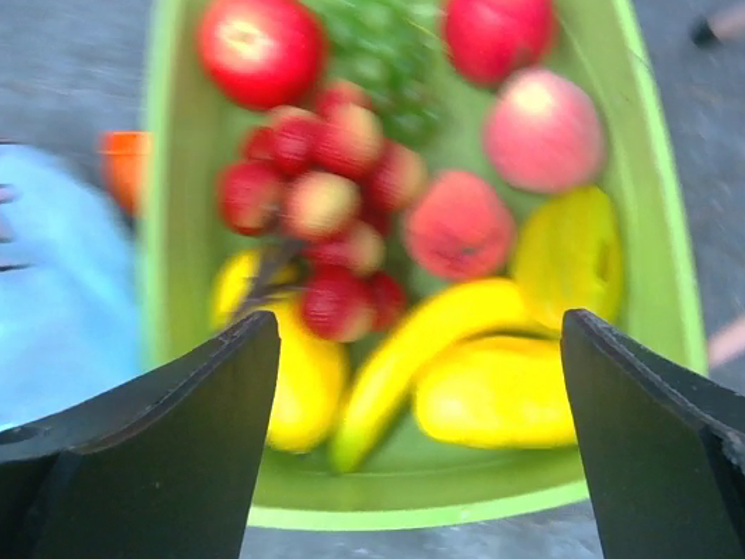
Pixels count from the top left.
> left or right of the jaws: the green tray at (394,503)
Reply in plain English.
Left.
> How much more forward travel do the fingers need to be level with the green tray at (394,503)? Reply in plain English.
9 millimeters along the approach axis.
